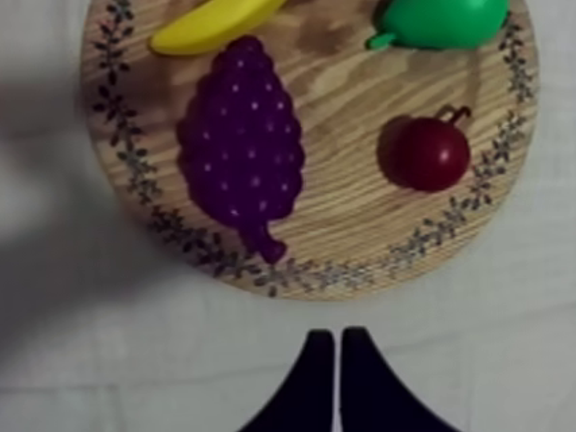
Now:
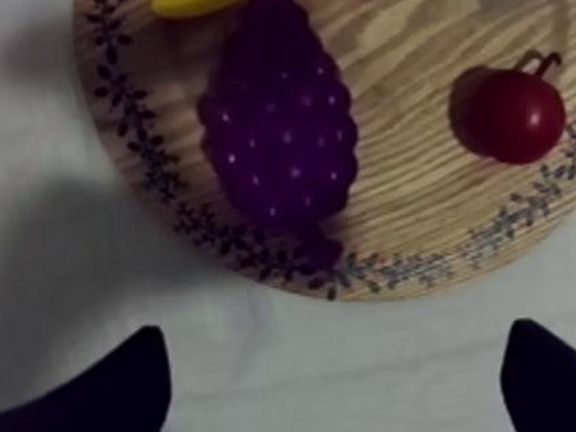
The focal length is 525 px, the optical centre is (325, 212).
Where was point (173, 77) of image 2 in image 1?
[159, 103]
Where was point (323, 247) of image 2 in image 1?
[270, 246]
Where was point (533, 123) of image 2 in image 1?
[443, 159]
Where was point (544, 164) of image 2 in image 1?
[452, 196]
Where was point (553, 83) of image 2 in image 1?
[463, 131]
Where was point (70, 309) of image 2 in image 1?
[46, 294]
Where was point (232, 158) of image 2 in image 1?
[208, 167]
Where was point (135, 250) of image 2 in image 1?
[111, 244]
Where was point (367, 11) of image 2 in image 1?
[318, 65]
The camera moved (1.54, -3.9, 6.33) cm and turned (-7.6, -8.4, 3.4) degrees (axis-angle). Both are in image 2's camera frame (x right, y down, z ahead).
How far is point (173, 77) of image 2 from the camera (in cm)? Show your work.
Same point in image 1: (159, 103)
Lens distortion: too large to triangulate
Depth ~ 26.6 cm
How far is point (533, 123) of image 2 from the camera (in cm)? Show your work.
Same point in image 1: (443, 159)
Lens distortion: too large to triangulate
Depth ~ 24.9 cm
